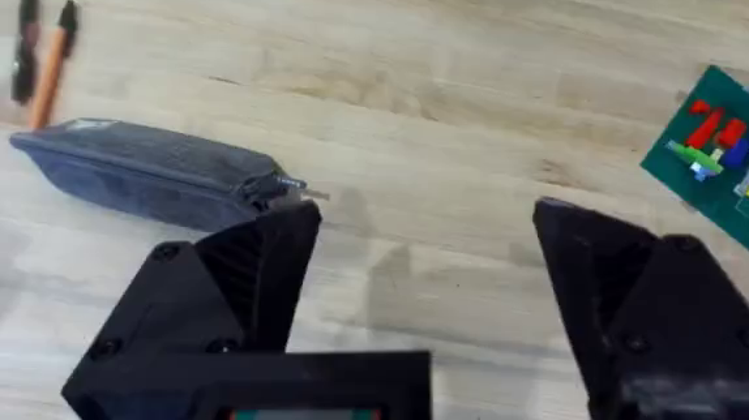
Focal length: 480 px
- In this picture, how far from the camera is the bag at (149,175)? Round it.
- 40 cm
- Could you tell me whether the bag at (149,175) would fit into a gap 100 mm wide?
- yes
